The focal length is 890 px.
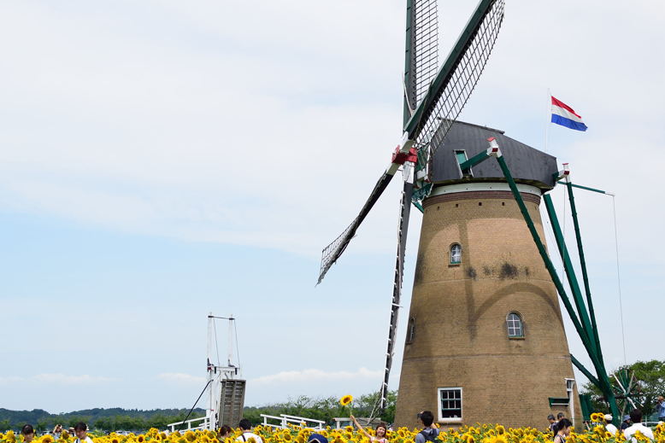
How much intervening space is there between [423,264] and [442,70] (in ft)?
25.0

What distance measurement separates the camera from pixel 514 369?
106ft

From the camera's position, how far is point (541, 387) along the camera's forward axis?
32333 mm

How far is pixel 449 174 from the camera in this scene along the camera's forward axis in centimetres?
3373

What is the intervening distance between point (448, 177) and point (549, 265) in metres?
4.97

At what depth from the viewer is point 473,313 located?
3275 centimetres

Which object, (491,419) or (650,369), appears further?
(650,369)

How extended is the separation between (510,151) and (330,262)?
29.5 ft

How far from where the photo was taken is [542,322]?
3305 cm

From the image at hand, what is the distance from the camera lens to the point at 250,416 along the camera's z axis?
7308 cm

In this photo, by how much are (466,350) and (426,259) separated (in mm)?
3954

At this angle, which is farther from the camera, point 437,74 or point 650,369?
point 650,369

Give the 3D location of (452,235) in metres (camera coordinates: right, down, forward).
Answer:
(4.55, 0.52, 33.73)

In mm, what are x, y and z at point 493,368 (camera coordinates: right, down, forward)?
(5817, 5300, 32269)

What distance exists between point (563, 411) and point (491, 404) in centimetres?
283

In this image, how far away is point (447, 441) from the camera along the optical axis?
1357cm

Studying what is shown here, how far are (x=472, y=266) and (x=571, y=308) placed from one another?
12.9ft

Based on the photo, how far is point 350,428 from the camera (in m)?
16.6

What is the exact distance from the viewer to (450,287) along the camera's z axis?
109 ft

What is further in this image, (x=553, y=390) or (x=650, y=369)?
(x=650, y=369)

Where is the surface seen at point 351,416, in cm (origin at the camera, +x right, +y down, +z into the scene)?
(27, 272, 1252)
